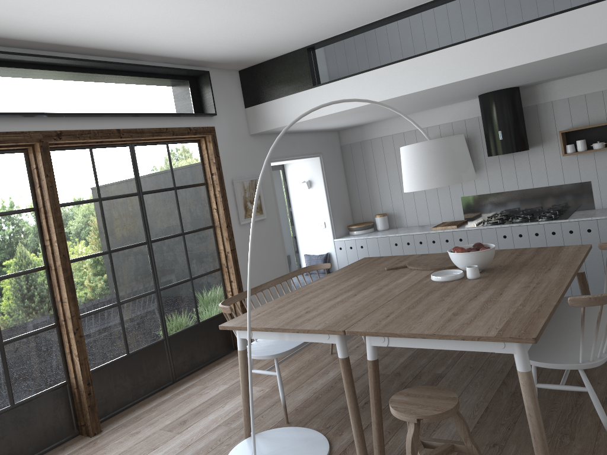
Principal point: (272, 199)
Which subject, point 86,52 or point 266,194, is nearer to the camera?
point 86,52

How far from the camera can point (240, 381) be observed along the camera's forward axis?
3367 millimetres

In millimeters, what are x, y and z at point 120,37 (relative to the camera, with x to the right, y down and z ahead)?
(-1127, -1195, 3852)

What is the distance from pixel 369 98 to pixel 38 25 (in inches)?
108

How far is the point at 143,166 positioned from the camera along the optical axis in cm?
464

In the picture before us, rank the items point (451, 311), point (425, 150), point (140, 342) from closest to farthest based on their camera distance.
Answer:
point (451, 311)
point (425, 150)
point (140, 342)

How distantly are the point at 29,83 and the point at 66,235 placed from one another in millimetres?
1164

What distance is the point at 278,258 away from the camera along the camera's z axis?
18.9 feet

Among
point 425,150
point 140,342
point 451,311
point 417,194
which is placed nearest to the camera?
point 451,311

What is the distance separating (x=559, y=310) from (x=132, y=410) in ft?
10.6

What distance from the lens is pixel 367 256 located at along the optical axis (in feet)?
21.2

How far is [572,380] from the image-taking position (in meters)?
3.39

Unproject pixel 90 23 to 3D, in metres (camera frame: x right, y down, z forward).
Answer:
(-1.21, -1.17, 3.48)

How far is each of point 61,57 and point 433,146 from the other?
275cm

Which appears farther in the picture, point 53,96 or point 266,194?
point 266,194

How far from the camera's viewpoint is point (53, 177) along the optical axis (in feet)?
12.5

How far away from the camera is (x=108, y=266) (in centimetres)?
424

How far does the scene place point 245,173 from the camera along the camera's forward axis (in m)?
5.50

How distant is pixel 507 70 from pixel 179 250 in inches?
125

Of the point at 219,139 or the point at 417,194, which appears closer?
the point at 219,139

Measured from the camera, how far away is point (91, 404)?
382 centimetres

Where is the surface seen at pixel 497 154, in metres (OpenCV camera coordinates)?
(2.38, -0.47, 5.56)

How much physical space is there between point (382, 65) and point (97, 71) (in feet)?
8.02
